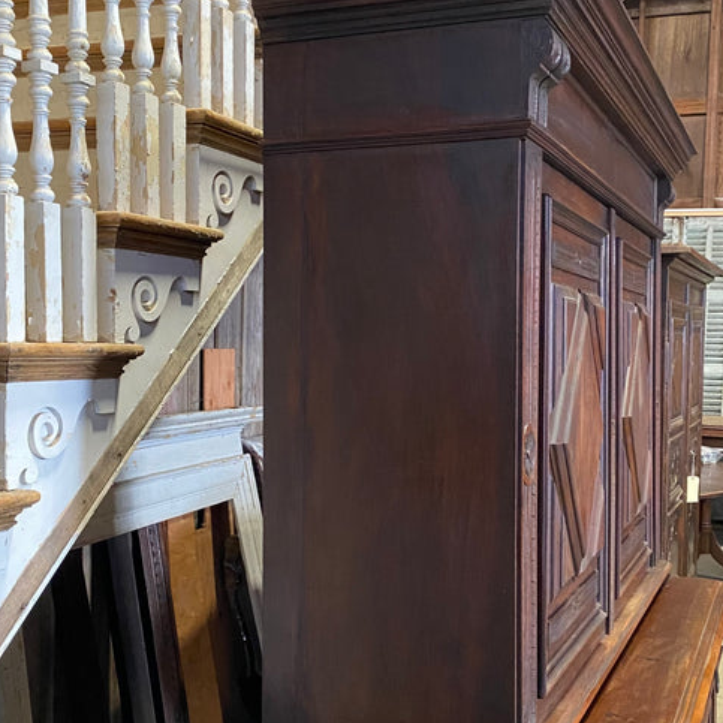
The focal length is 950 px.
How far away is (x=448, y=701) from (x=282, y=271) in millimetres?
540

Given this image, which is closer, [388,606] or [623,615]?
[388,606]

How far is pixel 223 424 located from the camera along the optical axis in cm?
330

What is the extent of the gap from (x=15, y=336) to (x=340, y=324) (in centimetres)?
54

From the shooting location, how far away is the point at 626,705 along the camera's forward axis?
4.56 ft

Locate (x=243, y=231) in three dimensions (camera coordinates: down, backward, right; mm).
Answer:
(-259, -1902, -235)

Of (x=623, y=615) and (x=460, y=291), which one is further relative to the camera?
(x=623, y=615)

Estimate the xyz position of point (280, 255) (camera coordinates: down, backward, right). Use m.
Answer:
(-0.13, -1.14, -0.10)

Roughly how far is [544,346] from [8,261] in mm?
785

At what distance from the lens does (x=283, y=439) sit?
1.15 meters

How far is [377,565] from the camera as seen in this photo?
1111 mm

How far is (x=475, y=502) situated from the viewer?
1057 mm

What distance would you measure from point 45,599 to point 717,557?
3.90 meters

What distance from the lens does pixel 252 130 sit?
182 centimetres

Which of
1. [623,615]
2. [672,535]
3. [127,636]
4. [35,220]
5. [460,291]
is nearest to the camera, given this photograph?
[460,291]

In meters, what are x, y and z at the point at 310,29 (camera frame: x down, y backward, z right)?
(-0.38, -1.11, -0.06)

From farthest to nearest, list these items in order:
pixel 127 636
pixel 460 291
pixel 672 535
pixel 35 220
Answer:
pixel 672 535 > pixel 127 636 > pixel 35 220 > pixel 460 291

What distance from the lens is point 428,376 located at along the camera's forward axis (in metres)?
1.07

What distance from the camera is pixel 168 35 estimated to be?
1726 mm

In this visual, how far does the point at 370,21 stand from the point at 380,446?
48 cm

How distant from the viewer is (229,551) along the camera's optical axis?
3253mm

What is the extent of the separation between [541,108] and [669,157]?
0.97 metres

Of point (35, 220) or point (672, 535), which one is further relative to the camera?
point (672, 535)
